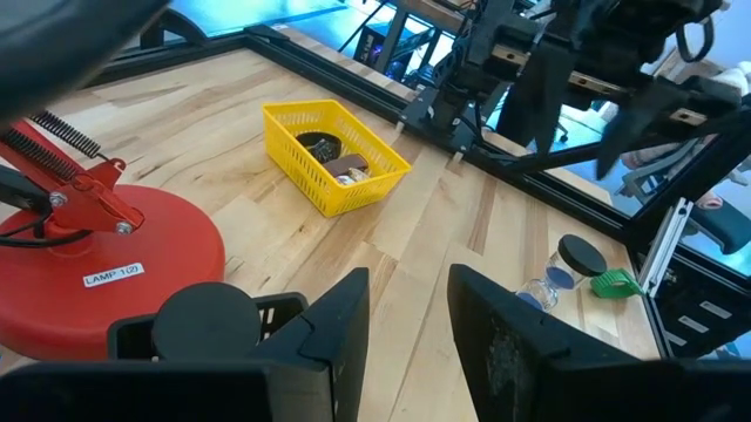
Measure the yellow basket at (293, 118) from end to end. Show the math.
Real span ≈ 16.1 cm
Edges: (280, 103), (377, 200)
Span in pixels = √((377 - 280)² + (200 - 103)²) = 137 px
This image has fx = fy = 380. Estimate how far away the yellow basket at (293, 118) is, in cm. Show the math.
Distance from the camera = focal length × real span / span in pixels = 380 × 16.1 / 137 = 44.7 cm
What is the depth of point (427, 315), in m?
0.36
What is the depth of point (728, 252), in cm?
178.2
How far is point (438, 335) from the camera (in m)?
0.35
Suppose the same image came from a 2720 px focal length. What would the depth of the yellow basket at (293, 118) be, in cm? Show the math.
Distance from the camera = focal length × real span / span in pixels = 2720 × 16.1 / 137 = 319.6 cm
